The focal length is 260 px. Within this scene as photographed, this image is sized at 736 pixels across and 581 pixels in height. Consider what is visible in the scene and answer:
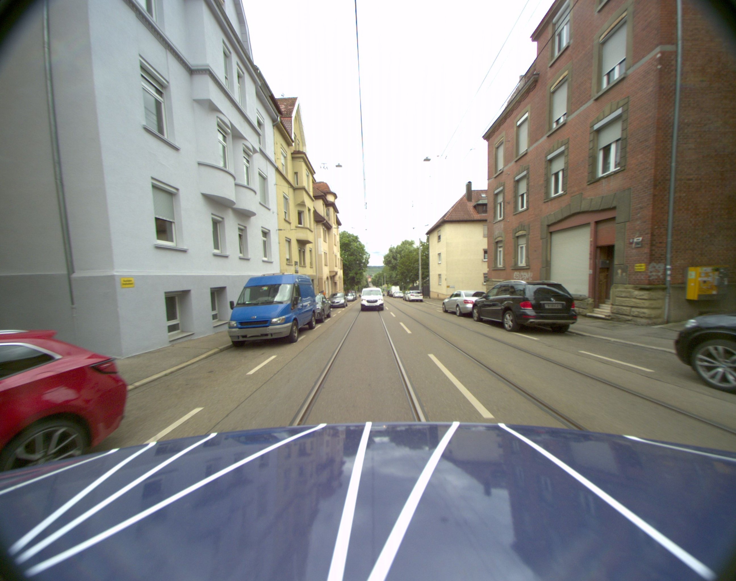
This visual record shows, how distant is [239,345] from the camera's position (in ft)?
26.4

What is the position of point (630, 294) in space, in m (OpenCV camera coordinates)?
(8.88, 0.03, 8.79)

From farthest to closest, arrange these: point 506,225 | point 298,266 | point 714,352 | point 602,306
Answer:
point 298,266 → point 506,225 → point 602,306 → point 714,352

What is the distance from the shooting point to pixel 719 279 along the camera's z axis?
7842 millimetres

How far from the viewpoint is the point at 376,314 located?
714 inches

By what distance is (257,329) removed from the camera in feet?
24.5

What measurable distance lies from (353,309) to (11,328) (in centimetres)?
1863

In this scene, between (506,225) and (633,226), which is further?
(506,225)

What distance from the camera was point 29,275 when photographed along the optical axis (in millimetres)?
6057

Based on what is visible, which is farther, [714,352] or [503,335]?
[503,335]

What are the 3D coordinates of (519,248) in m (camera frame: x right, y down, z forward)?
(9.08, -2.68, 15.62)

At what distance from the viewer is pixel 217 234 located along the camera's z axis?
35.3ft

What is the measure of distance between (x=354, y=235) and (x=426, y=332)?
189ft

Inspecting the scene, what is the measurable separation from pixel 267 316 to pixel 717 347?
8907mm

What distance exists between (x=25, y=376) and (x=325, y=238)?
34766mm

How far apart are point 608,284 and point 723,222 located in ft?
10.9

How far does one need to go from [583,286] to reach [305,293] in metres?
11.7

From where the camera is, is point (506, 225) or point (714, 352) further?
point (506, 225)

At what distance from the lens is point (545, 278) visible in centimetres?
1314

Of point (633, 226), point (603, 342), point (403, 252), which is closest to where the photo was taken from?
point (603, 342)

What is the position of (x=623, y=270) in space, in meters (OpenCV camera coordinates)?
(8.89, -0.80, 9.03)

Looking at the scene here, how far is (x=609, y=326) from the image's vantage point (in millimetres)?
9261

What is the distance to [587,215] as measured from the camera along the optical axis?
10598mm
